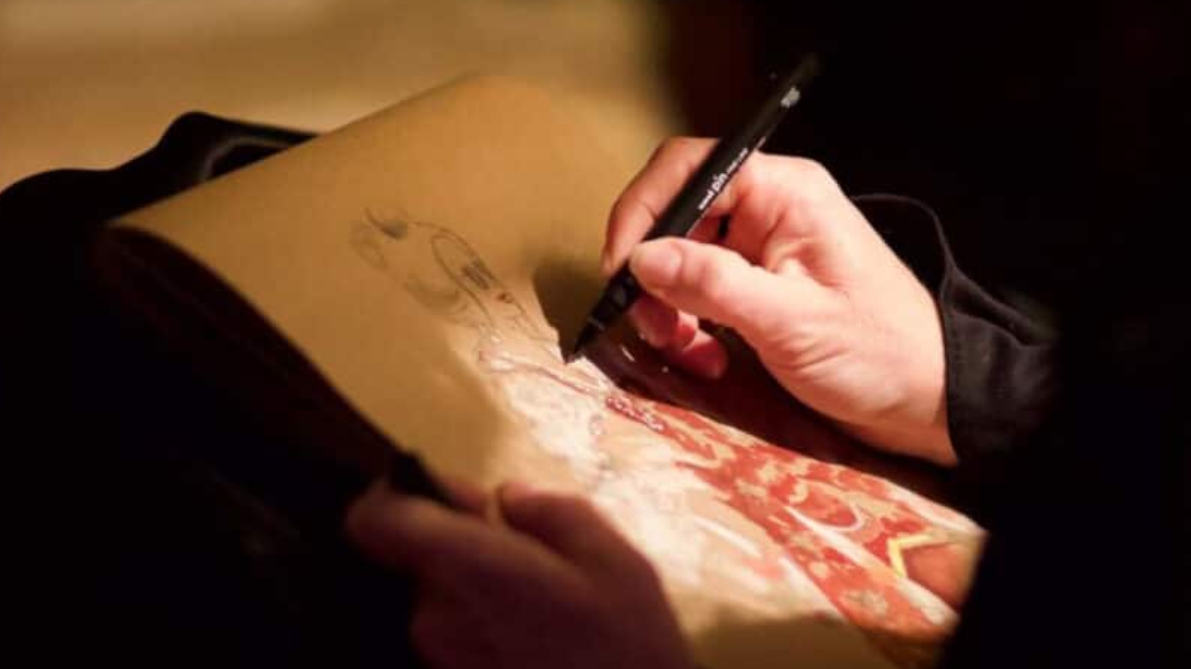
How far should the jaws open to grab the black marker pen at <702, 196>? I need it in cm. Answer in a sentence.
The estimated width of the black marker pen at <702, 196> is 1.1 cm.

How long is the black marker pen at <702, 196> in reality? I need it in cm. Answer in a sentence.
The actual length of the black marker pen at <702, 196> is close to 13.0 cm.

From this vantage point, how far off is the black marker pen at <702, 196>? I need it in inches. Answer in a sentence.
The camera sees the black marker pen at <702, 196> at a depth of 19.0 in.

